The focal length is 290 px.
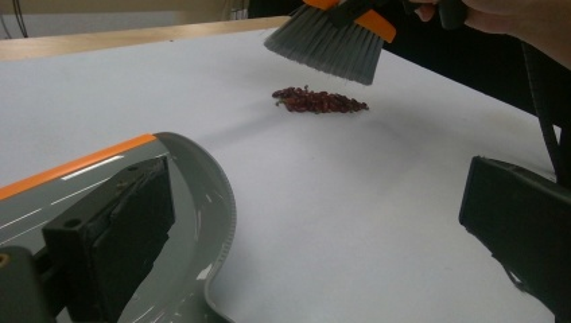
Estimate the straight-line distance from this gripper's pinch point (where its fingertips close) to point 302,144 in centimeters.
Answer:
18.5

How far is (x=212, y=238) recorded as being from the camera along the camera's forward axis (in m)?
0.176

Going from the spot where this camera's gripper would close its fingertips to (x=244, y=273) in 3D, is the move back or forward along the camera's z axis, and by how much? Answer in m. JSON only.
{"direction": "forward", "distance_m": 0.069}

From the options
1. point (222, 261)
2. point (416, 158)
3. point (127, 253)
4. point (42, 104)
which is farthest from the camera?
point (416, 158)

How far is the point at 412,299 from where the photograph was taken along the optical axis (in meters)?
0.192

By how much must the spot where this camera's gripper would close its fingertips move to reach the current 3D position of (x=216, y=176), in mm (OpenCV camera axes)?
(-57, 8, 86)

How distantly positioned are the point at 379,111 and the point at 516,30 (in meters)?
0.159

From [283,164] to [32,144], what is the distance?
0.639 feet

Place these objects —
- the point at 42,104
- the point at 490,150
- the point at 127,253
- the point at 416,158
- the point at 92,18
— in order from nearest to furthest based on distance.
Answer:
the point at 127,253
the point at 42,104
the point at 416,158
the point at 490,150
the point at 92,18

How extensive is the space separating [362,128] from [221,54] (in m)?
0.228

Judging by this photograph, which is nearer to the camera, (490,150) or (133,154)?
(133,154)

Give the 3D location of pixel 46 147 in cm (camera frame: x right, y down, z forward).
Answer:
(-18.1, -1.1, 22.0)

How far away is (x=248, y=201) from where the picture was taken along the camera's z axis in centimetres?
22.5

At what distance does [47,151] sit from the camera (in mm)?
217

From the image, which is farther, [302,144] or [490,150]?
[490,150]

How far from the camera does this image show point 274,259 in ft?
0.632

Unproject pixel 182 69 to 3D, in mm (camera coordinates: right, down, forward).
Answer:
(-128, -114, 361)

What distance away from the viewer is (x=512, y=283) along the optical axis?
0.220 meters

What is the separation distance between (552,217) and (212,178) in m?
0.174

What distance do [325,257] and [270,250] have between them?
0.039 m

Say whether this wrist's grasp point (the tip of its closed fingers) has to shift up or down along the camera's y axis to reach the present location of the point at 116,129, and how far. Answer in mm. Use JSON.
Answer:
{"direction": "up", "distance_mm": 30}

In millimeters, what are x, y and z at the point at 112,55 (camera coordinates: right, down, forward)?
(-209, -128, 350)

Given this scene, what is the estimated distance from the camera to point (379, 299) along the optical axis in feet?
0.614

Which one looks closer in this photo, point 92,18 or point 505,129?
point 505,129

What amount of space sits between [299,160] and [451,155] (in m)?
0.198

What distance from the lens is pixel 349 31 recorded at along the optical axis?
301 millimetres

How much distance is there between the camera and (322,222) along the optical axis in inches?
8.87
